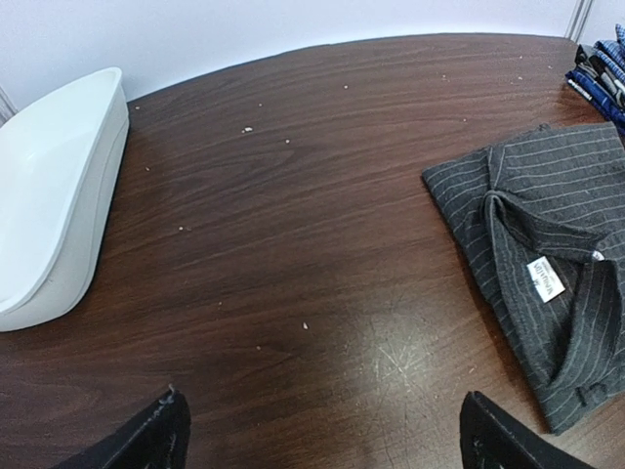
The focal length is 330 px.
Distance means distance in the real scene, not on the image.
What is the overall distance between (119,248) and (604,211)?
0.48 m

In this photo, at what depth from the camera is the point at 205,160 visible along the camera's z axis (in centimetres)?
33.6

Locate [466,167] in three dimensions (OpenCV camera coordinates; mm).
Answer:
(139, -73, 287)

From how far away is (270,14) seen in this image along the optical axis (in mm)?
412

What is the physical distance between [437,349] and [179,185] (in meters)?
0.29

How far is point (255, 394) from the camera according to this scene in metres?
0.21

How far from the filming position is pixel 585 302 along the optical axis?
0.19 m

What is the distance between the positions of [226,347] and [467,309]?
188mm

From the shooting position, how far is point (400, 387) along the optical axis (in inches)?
8.31

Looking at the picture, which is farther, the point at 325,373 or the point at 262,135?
the point at 262,135

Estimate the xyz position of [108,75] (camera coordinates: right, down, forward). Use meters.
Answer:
(-0.289, -0.229, 0.344)

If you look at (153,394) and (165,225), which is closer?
(153,394)

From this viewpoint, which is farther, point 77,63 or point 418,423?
point 77,63

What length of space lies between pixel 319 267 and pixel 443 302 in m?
0.10

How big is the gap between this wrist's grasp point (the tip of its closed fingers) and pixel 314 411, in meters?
0.13

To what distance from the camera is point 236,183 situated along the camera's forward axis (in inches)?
12.38

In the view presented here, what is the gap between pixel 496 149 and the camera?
27.8cm

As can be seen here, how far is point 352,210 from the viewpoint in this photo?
0.948 feet

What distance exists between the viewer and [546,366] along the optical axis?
0.18 metres

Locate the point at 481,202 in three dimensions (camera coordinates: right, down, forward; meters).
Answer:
(0.137, -0.035, 0.255)

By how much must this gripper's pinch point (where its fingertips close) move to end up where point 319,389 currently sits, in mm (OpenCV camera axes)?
(-2, 49, 122)

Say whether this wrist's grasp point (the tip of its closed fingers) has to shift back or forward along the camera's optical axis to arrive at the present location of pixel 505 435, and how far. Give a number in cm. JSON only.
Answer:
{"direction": "back", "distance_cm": 2.9}

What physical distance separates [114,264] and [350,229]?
22.8cm

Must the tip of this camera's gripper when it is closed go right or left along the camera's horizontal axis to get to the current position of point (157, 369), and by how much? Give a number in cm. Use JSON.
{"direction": "left", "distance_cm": 13.0}

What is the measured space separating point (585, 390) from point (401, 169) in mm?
253

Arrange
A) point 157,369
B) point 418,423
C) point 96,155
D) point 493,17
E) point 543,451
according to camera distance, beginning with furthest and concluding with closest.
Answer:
1. point 493,17
2. point 96,155
3. point 157,369
4. point 418,423
5. point 543,451

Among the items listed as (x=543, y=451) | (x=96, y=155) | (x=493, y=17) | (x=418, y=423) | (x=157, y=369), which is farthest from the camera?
(x=493, y=17)
